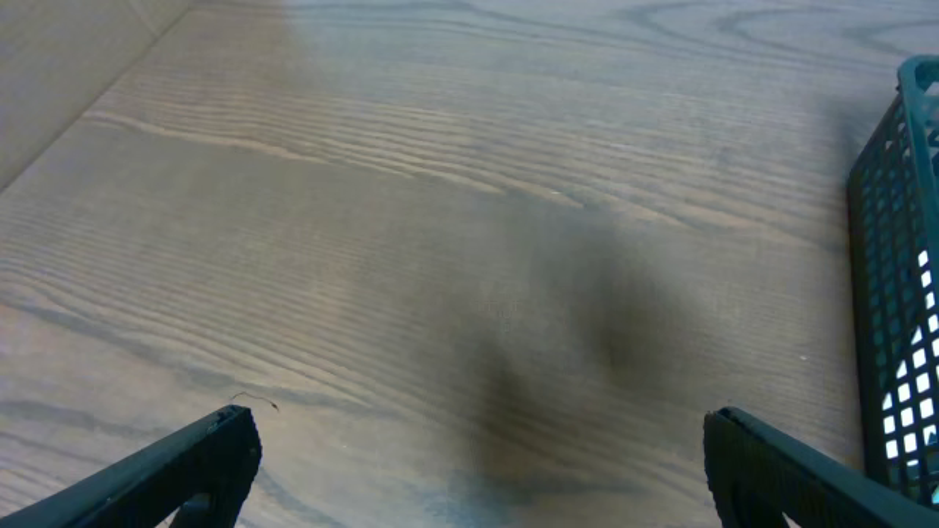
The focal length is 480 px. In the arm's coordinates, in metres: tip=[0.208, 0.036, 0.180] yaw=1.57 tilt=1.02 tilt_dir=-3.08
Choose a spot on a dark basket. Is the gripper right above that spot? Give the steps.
Dark basket: pixel (895, 170)
Where the gripper would land: (501, 515)
Error right in the image ≈ 0.242 m
Error up in the image ≈ 0.178 m
Image right, in the arm's axes = (cos(yaw), sin(yaw)) = (cos(1.57), sin(1.57)) = (0.001, 1.000)
Image up, in the arm's axes = (-sin(yaw), cos(yaw)) = (-1.000, 0.001)
Move = error right × image right + error up × image up = 0.242 × (0.001, 1.000) + 0.178 × (-1.000, 0.001) = (-0.178, 0.242) m
Goal = tip + move = (0.208, 0.036) + (-0.178, 0.242) = (0.030, 0.278) m
Length of the move = √((-0.178)² + 0.242²) = 0.300 m
Lined up (within 0.02 m)? 0.300 ≥ 0.02, so no
